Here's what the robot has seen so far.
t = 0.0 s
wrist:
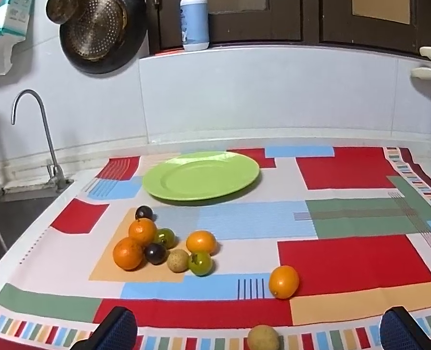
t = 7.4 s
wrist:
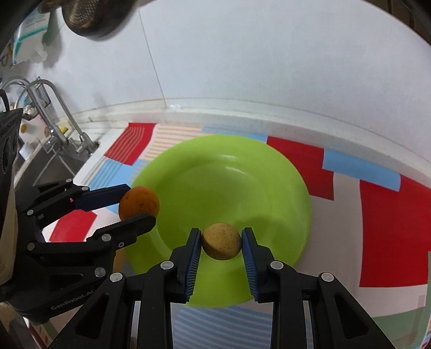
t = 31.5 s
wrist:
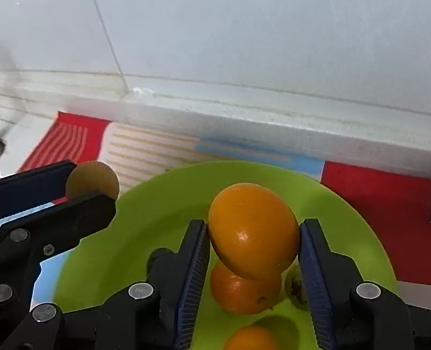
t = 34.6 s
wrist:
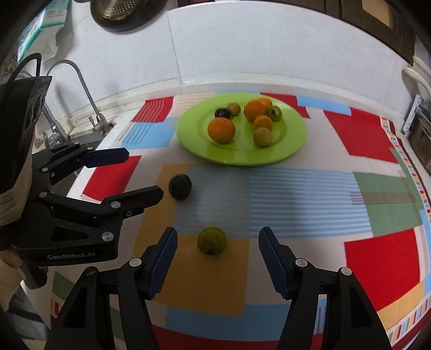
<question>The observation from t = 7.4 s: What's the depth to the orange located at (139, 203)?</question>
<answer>Approx. 13.7 cm.</answer>
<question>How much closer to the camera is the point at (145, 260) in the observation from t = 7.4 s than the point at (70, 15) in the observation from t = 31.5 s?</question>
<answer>10.2 cm.</answer>
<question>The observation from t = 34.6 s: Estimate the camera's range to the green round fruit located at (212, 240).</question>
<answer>Approx. 14.0 cm.</answer>
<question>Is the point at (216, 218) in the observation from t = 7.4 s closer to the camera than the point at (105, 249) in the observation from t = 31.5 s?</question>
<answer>Yes.</answer>
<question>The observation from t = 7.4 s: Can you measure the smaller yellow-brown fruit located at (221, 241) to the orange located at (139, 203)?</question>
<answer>Approx. 7.9 cm.</answer>
